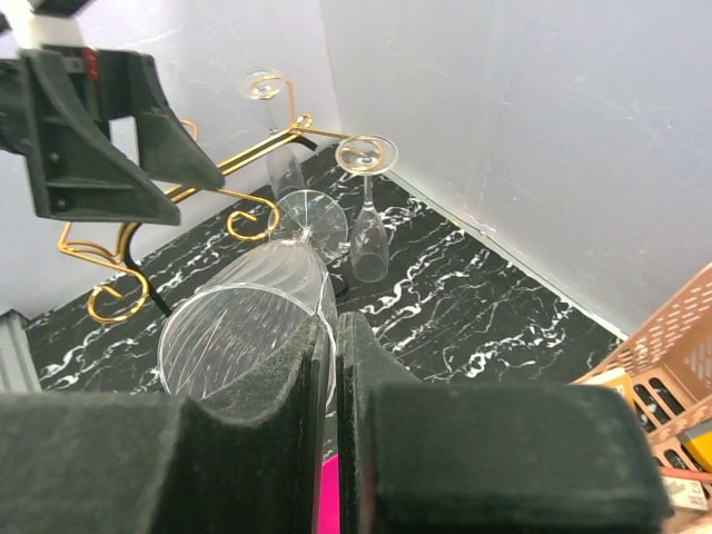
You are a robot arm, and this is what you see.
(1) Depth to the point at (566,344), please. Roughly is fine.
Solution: 62 cm
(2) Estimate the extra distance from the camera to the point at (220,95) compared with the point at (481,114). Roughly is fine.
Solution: 13 cm
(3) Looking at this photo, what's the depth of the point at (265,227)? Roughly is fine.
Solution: 84 cm
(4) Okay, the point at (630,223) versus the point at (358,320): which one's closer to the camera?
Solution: the point at (358,320)
